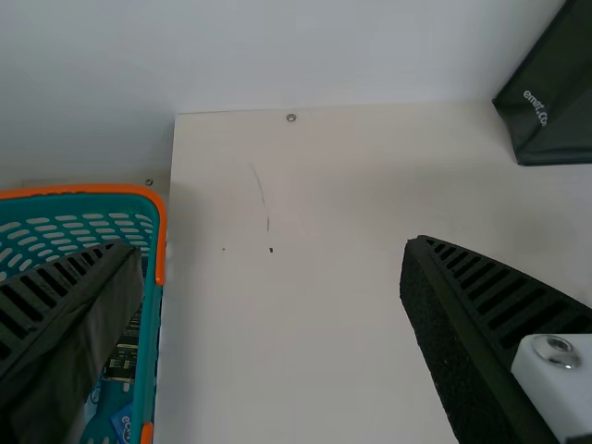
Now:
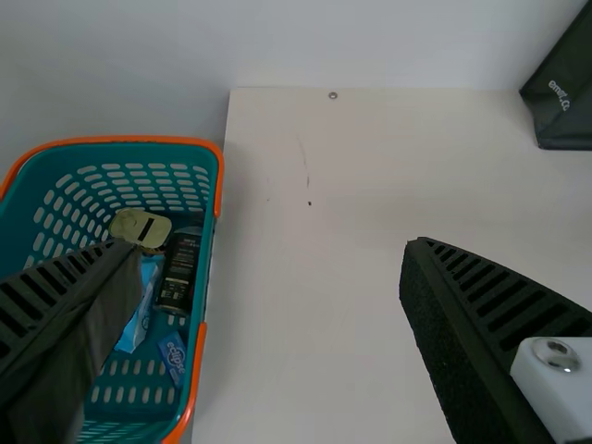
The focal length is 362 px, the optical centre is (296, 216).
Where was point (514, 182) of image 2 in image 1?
[495, 206]
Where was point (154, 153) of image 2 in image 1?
[87, 203]
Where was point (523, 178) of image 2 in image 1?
[503, 200]
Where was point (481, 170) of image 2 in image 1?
[459, 194]
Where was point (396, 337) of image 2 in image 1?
[377, 403]
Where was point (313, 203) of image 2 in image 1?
[274, 248]
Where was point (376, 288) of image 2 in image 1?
[351, 345]
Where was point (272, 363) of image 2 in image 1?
out of view
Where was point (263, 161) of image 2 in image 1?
[215, 202]
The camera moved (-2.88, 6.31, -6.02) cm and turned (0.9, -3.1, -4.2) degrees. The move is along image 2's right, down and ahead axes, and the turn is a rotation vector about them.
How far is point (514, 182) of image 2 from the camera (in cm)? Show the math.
Match in image 1: (495, 206)
Lens distortion: small
Corrected for the turn = (495, 206) rotated by (-0.9, 3.1, 4.2) degrees = (521, 227)
Shift in y = 227 − 182 = 45 px
Pixels from centre = 227 − 216 = 11 px
Depth = (focal length × move down − pixels from centre × move ahead) / shift = (362 × 6.31 − 11 × (-6.02)) / 45 = (2284.22 − (-66.22)) / 45 = 2350.44 / 45 = 52.2 cm
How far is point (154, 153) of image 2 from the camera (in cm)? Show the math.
Match in image 1: (87, 203)
Lens distortion: small
Corrected for the turn = (87, 203) rotated by (-0.9, 3.1, 4.2) degrees = (114, 195)
Shift in y = 195 − 153 = 42 px
Pixels from centre = 195 − 216 = -21 px
Depth = (focal length × move down − pixels from centre × move ahead) / shift = (362 × 6.31 − (-21) × (-6.02)) / 42 = (2284.22 − 126.42) / 42 = 2157.8 / 42 = 51.4 cm
